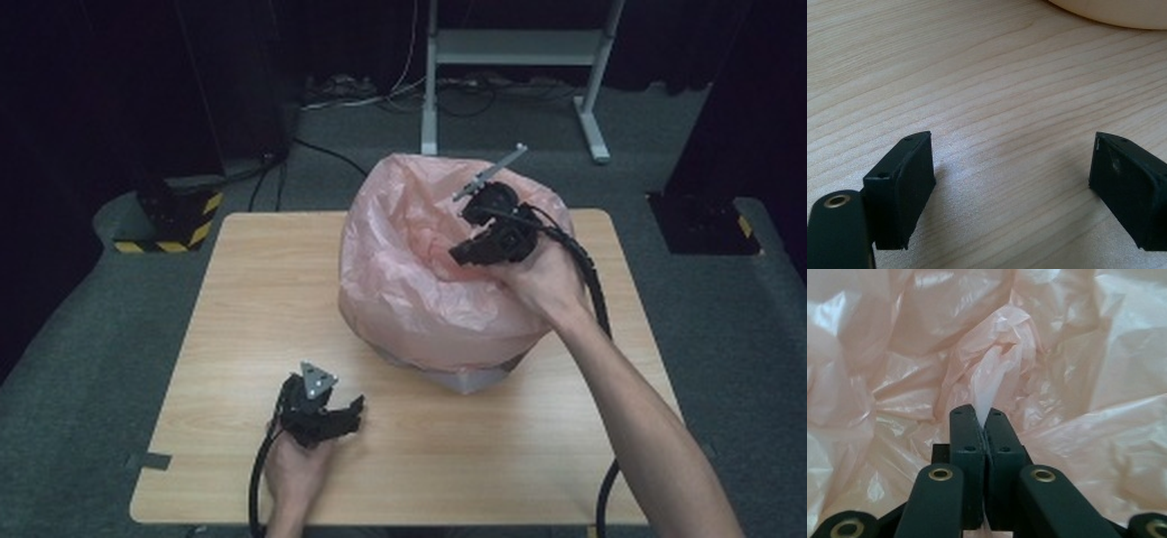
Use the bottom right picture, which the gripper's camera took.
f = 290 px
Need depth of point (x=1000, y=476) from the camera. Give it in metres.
Roughly 0.084 metres from the viewpoint.

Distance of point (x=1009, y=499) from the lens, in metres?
I'd say 0.086 metres.

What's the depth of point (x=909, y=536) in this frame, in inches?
Point (x=909, y=536) sits about 2.1 inches away.

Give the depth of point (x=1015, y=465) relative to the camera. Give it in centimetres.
I'd estimate 8.4 centimetres.

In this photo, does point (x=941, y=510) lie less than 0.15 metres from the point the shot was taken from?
yes

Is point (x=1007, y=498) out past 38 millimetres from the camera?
yes

